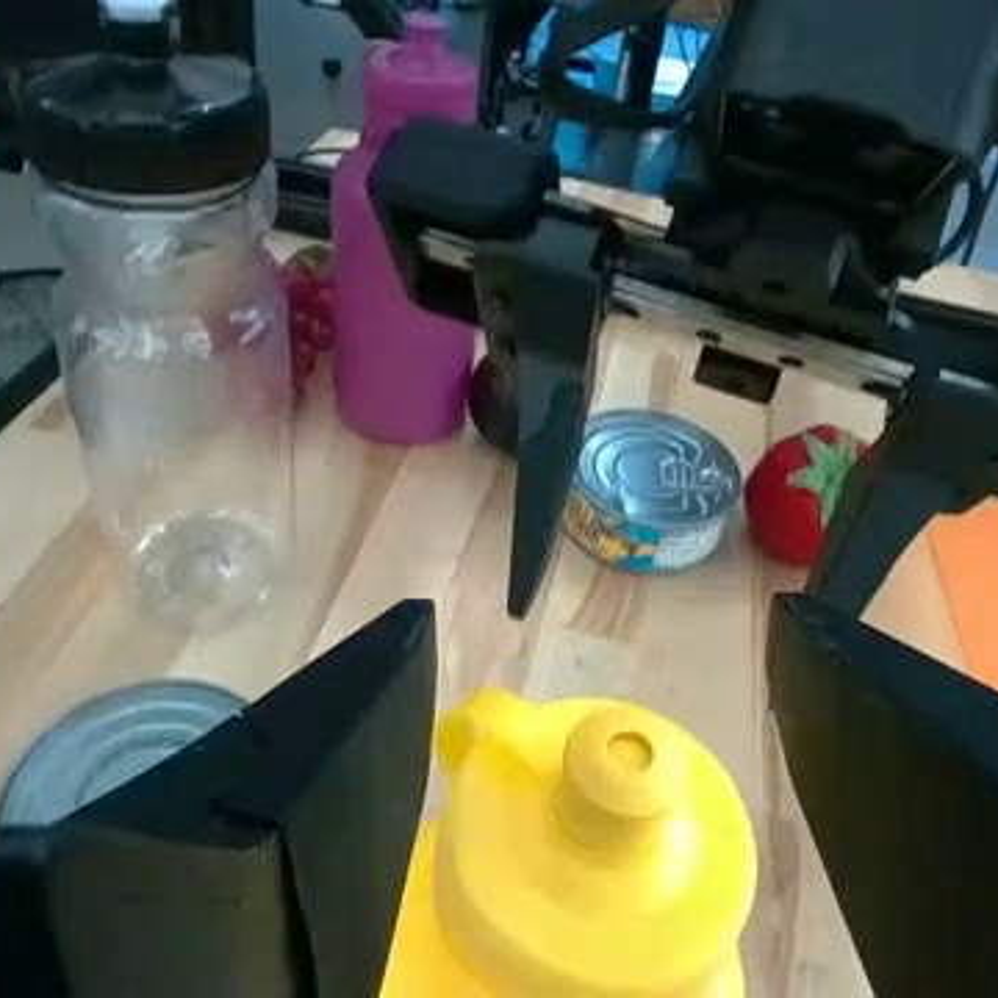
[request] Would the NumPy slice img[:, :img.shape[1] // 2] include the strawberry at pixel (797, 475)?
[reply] no
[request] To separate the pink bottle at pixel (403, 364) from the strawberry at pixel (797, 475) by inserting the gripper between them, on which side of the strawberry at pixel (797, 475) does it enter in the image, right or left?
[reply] left
